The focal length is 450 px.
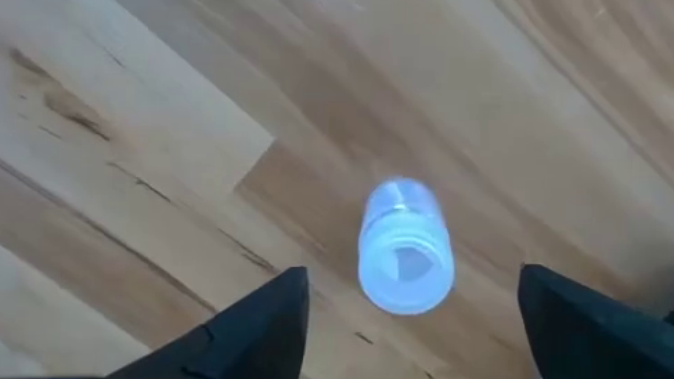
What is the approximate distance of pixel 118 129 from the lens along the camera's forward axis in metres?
0.206

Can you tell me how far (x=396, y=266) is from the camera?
0.469 ft

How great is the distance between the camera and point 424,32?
180 millimetres

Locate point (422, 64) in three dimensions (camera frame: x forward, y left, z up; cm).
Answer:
(18.4, -3.6, 5.2)

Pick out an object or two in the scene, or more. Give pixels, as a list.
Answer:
- pale bottle (406, 246)

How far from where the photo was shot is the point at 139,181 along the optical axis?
212 millimetres

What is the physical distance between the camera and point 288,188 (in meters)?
0.206

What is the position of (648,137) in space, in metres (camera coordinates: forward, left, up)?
(0.182, -0.134, 0.023)

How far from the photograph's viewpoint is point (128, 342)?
240 millimetres

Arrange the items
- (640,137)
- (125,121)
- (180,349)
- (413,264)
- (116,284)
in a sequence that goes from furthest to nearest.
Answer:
(116,284)
(125,121)
(640,137)
(413,264)
(180,349)

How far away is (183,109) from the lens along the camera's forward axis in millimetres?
200

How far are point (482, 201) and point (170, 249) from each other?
14.9 cm

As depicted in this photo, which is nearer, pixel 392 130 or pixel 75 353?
pixel 392 130

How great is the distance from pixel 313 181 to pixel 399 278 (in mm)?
75

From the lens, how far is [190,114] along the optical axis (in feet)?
0.658

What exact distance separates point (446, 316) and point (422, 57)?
0.405ft

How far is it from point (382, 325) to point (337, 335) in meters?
0.024

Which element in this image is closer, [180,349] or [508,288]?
[180,349]
